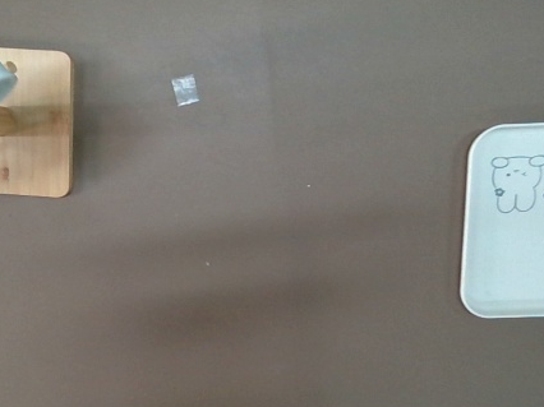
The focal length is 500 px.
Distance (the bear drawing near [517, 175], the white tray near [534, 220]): 56mm
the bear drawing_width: 47mm
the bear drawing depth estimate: 543mm
